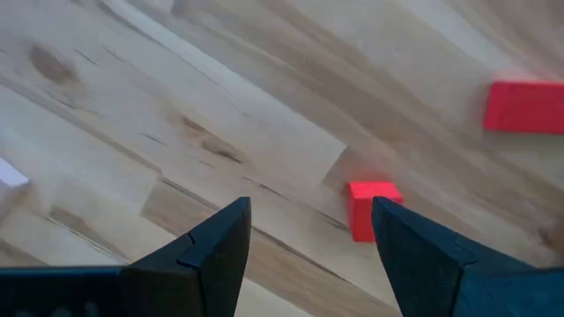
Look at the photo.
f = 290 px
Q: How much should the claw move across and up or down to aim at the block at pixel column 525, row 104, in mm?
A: Shift 133 mm right and 27 mm up.
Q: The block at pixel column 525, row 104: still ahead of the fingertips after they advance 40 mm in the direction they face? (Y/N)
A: Y
